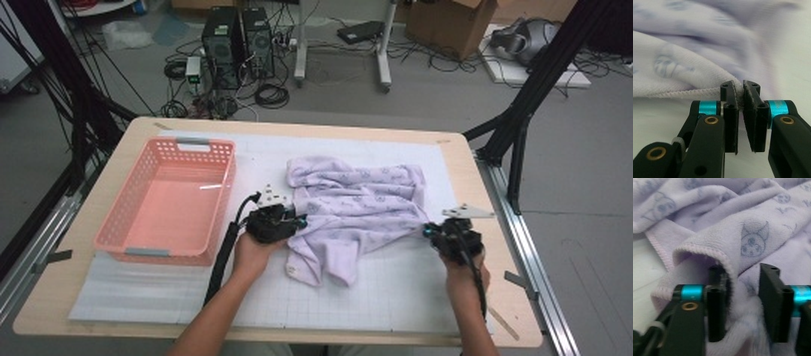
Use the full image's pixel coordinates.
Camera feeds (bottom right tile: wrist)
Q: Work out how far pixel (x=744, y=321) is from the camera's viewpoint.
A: 8.5 cm
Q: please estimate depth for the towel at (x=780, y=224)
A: 14.2 cm
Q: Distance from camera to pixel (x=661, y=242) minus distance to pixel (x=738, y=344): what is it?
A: 7.3 cm
